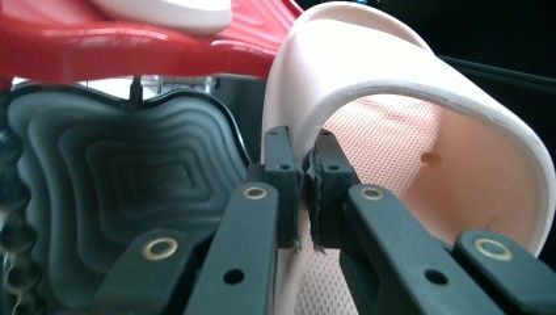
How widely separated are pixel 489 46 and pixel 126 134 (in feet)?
3.81

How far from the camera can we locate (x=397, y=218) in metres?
0.07

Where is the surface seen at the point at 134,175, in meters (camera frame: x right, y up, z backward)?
(-0.160, -0.019, -0.315)

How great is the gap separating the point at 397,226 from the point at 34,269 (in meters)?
0.20

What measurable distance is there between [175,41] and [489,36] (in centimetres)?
118.2

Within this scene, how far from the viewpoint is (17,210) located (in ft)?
0.48

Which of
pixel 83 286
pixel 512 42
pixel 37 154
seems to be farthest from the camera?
pixel 512 42

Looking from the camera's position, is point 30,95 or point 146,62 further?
point 30,95

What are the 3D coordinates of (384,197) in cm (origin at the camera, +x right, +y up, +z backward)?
(2.8, -1.1, -7.5)

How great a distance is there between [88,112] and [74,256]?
0.17 metres

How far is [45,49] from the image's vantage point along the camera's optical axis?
11.4cm

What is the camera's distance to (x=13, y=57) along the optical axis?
0.11 metres

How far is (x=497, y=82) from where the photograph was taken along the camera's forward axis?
967 mm

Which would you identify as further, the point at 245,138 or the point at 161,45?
the point at 245,138

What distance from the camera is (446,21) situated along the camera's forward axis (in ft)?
3.42

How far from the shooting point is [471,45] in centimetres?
100.5

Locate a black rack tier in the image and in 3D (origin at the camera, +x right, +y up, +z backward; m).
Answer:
[125,196], at (-0.159, -0.040, -0.295)

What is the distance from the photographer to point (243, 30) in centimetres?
22.0
